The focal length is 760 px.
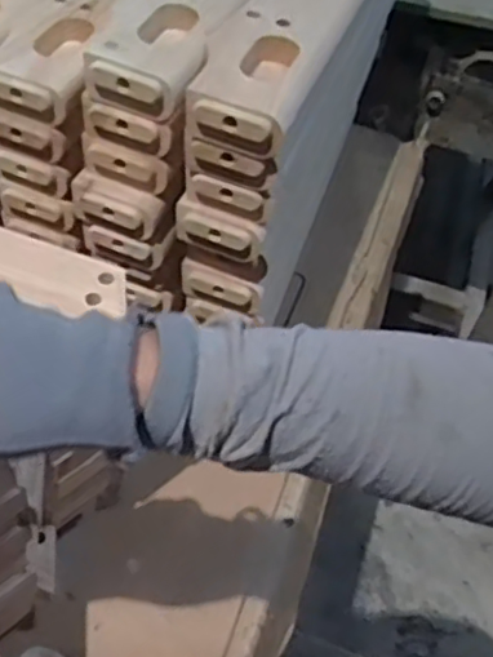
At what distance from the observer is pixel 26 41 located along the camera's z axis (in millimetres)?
520

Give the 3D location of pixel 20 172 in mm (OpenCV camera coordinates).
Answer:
(-165, -114, 544)

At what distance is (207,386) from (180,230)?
30.6cm

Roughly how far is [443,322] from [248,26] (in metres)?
1.219

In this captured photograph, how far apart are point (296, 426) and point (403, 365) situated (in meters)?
0.047

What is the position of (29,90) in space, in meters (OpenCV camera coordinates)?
(-0.144, -0.157, 0.492)

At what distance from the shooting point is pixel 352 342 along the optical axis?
280mm

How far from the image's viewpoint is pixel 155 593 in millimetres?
585

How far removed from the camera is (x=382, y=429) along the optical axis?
0.898ft

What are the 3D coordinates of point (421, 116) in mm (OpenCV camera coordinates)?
(240, -293, 1077)

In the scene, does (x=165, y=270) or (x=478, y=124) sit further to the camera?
(x=478, y=124)

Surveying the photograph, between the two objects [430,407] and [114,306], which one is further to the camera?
[114,306]

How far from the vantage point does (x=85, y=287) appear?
1.431 feet

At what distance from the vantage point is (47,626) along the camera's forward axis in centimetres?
53.7

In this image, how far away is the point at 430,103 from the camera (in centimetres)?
106.1

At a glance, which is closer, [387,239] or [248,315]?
[248,315]

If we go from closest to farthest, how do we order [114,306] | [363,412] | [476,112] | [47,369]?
1. [47,369]
2. [363,412]
3. [114,306]
4. [476,112]

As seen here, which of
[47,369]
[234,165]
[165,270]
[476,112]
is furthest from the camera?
[476,112]

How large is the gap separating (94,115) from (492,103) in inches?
27.47

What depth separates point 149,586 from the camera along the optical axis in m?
0.585

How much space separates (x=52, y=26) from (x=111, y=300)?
23.9cm

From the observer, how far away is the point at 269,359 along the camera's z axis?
261 millimetres

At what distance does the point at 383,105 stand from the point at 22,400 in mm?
937
